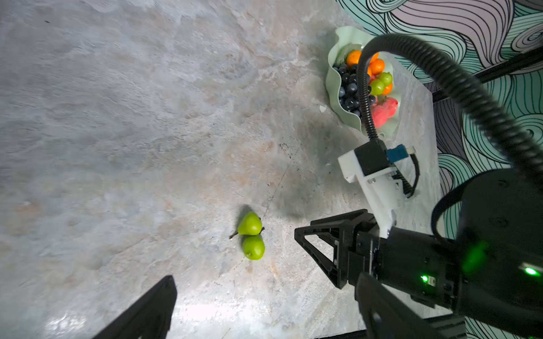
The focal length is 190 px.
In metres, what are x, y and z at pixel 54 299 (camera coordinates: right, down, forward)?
(-0.202, 0.113, 0.169)

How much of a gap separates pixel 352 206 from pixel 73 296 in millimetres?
432

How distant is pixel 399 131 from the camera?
570mm

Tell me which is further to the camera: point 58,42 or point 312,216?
point 312,216

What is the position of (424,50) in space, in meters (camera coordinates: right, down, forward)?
(0.079, -0.058, 0.102)

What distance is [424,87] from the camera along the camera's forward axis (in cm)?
72.4

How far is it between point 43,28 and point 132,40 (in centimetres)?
7.7

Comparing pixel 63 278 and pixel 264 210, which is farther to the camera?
pixel 264 210

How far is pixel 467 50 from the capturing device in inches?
24.77

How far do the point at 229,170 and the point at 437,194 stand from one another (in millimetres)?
710

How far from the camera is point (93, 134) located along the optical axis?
8.08 inches

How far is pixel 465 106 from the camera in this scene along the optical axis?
9.0 centimetres

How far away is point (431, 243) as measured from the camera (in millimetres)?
171

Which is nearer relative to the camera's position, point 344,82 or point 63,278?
point 63,278

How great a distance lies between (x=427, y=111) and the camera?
70.1 cm

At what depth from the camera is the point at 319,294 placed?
32.4 centimetres

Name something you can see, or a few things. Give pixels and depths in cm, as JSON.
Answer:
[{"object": "mint fruit bowl", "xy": [332, 57], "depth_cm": 36.7}, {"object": "pears", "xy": [251, 231], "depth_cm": 25.4}]

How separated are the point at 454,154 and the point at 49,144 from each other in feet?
3.384
